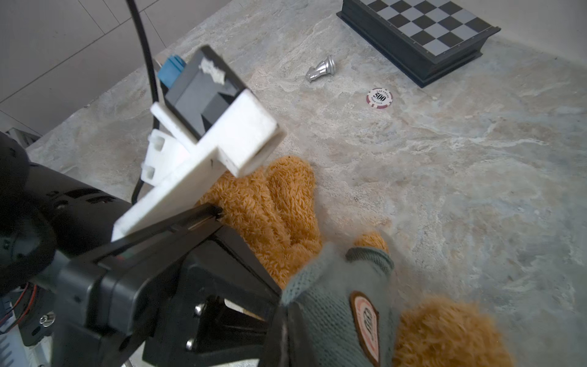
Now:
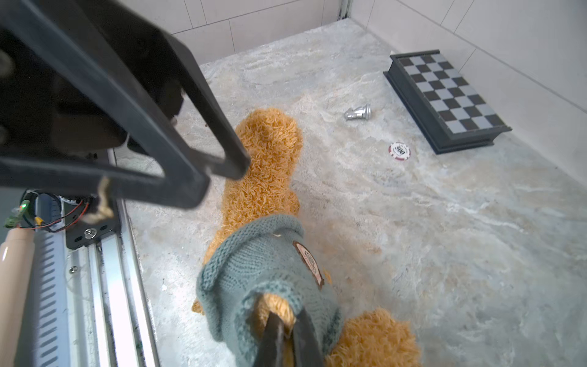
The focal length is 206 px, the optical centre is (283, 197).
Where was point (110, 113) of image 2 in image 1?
moved
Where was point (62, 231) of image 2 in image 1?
[15, 328]
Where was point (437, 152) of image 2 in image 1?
[421, 85]
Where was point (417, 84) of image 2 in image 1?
[379, 13]
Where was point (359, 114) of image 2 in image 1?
[322, 70]
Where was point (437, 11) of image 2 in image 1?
out of view
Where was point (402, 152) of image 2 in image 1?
[382, 98]
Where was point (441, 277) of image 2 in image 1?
[466, 228]
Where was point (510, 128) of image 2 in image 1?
[498, 29]
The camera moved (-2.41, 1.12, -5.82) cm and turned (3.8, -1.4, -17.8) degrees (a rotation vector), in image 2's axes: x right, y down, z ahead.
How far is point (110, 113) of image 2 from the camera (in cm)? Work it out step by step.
Match in image 1: it moved, so can't triangulate
Estimated depth ~ 6.3 cm
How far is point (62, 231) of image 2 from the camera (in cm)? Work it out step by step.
Match in image 1: (15, 328)
Lens distortion: small, but non-square pixels can throw off triangulation
Estimated depth ~ 32.4 cm
